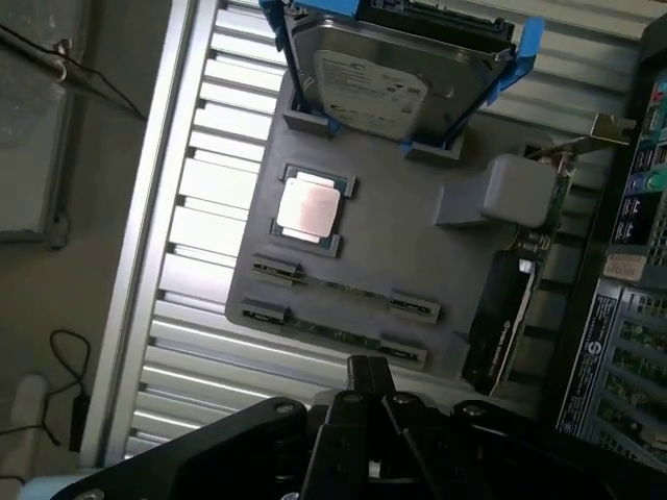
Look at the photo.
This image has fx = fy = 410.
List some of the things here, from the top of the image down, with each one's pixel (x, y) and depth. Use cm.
computer processor: [401, 71]; 19.8 cm
silver hard drive: [376, 79]; 21.5 cm
computer processor: [306, 216]; 30.9 cm
gray component tray: [391, 241]; 32.1 cm
open computer case: [607, 381]; 29.6 cm

